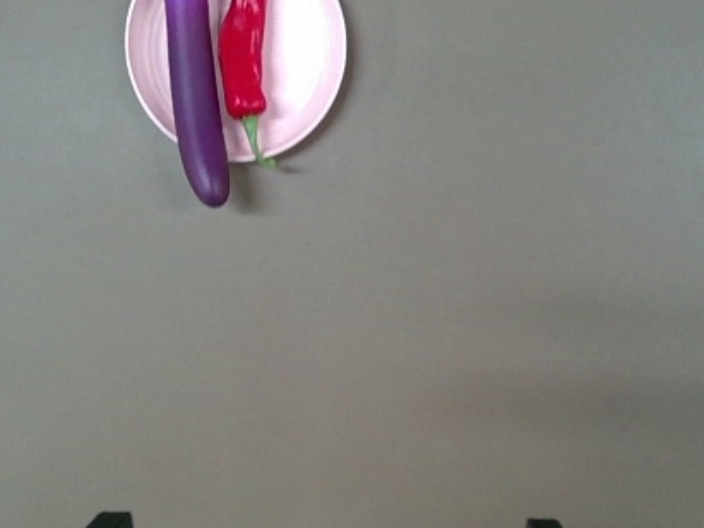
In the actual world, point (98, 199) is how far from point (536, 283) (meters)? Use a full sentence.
The actual distance between point (98, 199) and point (536, 283) is close to 0.428 m.

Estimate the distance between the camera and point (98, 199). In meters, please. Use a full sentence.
From the viewpoint of this photo, point (98, 199) is 0.650 m away.

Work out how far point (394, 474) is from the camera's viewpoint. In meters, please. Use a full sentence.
Along the camera's viewing axis, point (394, 474) is 0.657 m out.

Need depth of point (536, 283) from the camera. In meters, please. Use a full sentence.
From the viewpoint of this photo, point (536, 283) is 0.625 m away.

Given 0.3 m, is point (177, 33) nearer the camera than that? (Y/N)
N

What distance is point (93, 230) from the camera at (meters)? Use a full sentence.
The photo places point (93, 230) at a depth of 0.654 m.

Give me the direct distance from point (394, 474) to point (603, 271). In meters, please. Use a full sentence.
Measured in 3D, the distance from point (394, 474) to point (603, 271) is 0.285 m.

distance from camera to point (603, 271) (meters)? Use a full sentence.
Along the camera's viewing axis, point (603, 271) is 0.619 m out.

